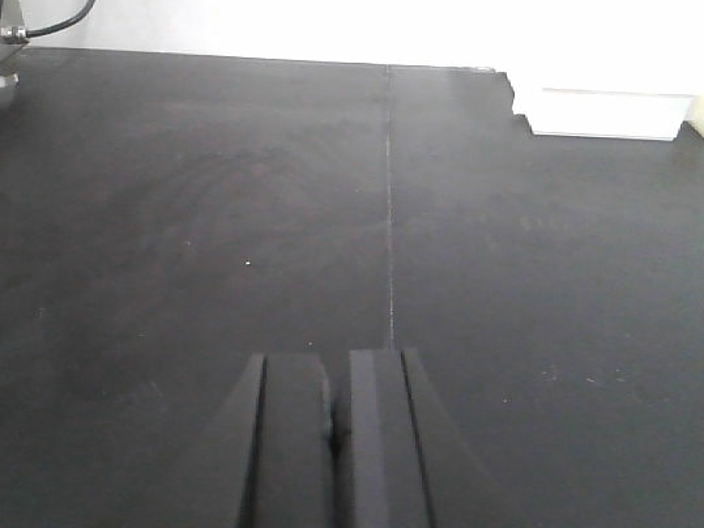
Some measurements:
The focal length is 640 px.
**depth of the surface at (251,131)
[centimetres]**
58.4 centimetres or so.

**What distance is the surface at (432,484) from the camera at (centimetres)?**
That's 7.9 centimetres.

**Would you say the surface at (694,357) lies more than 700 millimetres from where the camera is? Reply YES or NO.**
NO

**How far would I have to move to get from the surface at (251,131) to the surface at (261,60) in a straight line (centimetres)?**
I get 20.5 centimetres.

